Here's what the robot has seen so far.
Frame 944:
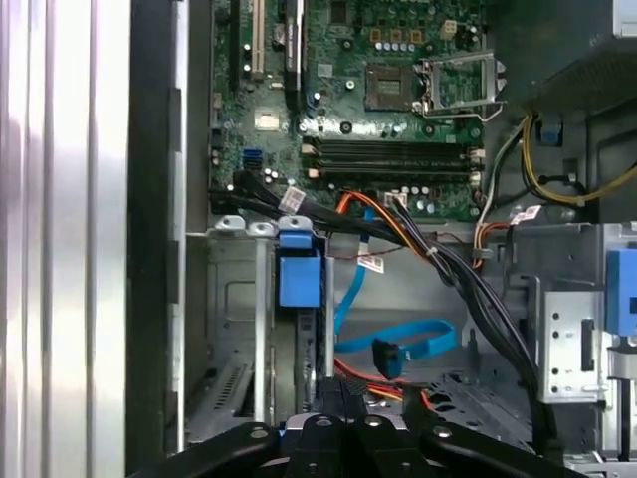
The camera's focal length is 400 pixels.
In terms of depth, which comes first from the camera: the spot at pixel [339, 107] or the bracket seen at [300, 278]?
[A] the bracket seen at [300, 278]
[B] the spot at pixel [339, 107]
A

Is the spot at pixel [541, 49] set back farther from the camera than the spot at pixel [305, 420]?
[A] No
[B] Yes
B

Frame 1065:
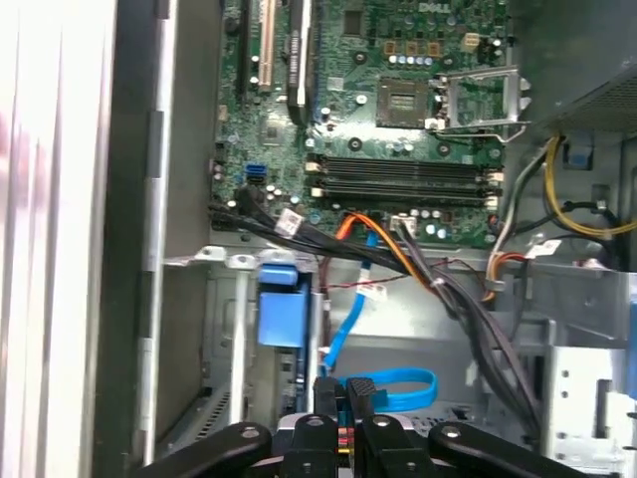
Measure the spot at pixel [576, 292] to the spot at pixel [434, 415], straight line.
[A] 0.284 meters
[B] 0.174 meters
B

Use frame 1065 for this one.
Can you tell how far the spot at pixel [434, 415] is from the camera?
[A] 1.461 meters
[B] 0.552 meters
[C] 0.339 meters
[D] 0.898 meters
C

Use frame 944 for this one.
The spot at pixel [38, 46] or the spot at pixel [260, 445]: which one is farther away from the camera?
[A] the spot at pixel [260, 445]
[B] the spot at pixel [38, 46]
B

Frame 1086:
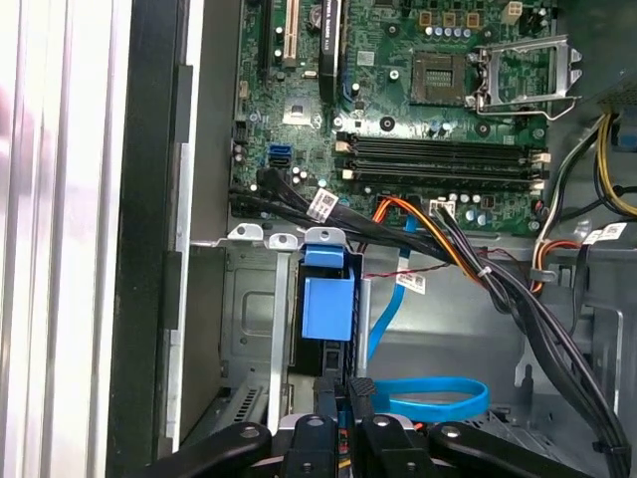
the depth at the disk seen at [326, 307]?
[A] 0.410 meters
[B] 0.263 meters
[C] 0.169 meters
C

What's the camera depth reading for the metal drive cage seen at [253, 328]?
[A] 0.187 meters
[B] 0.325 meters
B

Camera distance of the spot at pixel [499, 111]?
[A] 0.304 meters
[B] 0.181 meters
A

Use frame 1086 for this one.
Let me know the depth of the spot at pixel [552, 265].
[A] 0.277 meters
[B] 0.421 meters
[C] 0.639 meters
A

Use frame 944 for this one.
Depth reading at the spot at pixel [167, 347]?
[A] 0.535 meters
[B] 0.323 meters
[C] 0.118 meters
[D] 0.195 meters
D

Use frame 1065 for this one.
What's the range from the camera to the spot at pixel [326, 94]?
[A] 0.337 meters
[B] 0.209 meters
A

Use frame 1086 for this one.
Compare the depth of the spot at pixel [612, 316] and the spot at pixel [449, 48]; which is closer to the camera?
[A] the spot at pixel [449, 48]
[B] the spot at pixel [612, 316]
B

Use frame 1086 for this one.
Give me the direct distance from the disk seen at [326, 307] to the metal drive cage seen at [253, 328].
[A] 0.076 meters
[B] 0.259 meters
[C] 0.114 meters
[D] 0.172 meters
D

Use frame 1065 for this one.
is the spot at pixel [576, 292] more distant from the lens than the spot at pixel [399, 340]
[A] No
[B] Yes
A

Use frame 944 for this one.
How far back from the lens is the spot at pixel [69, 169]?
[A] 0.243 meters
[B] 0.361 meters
B

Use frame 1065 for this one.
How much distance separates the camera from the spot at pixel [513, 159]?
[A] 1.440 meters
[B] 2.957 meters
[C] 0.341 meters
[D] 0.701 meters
C

